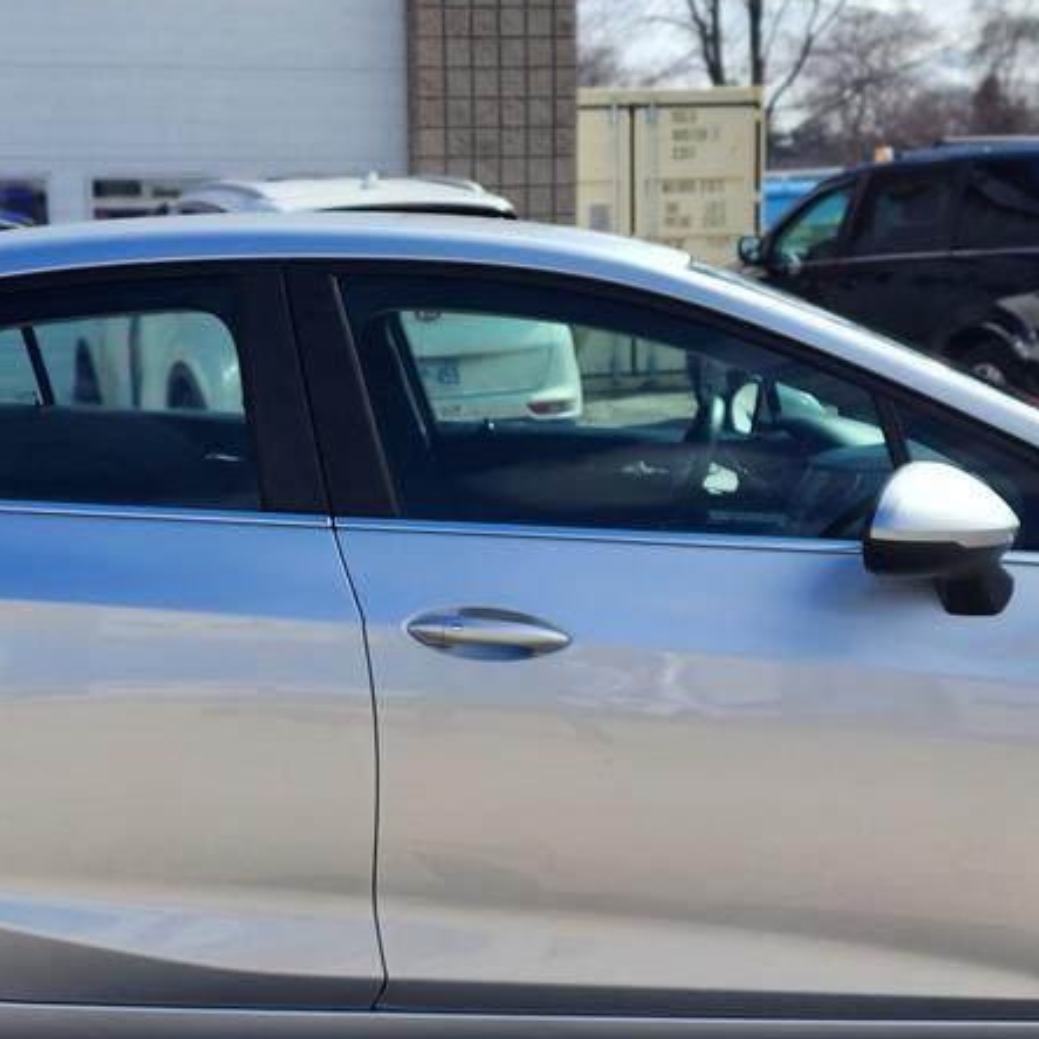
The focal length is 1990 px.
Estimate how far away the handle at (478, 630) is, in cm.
279.2
